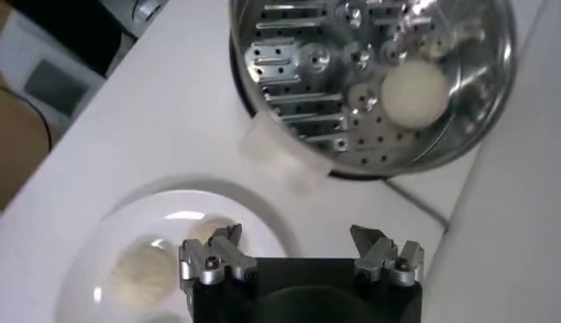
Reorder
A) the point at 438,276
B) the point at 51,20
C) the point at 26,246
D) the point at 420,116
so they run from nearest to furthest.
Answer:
the point at 420,116 → the point at 26,246 → the point at 438,276 → the point at 51,20

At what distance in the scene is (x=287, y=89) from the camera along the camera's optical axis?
0.327 m

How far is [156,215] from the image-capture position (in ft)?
1.329

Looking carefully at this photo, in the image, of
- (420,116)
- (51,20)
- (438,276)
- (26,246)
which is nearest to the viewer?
(420,116)

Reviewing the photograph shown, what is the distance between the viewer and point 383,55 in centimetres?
35.2

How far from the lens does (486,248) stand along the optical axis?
400 millimetres

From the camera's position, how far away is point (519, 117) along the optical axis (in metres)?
0.482

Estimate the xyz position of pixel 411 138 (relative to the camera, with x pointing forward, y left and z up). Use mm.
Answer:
(343, -153, 29)

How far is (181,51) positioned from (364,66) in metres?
0.295

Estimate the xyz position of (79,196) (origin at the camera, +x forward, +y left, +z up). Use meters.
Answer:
(0.409, 0.294, -0.048)

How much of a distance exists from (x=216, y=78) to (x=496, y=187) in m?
0.475

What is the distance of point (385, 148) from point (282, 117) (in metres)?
0.127

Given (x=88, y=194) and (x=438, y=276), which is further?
(x=438, y=276)

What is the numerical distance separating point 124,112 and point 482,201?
0.576 m

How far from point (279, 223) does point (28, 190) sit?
359 millimetres

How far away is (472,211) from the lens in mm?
461

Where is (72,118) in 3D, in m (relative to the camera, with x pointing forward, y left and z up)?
(0.890, 0.662, 0.137)

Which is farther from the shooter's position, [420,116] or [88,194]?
[88,194]

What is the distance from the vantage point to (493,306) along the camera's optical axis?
0.351 metres

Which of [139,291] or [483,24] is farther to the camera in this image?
[139,291]

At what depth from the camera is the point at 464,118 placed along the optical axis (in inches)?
12.58

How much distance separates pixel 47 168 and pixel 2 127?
86.8 cm

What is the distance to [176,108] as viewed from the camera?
44.8 centimetres
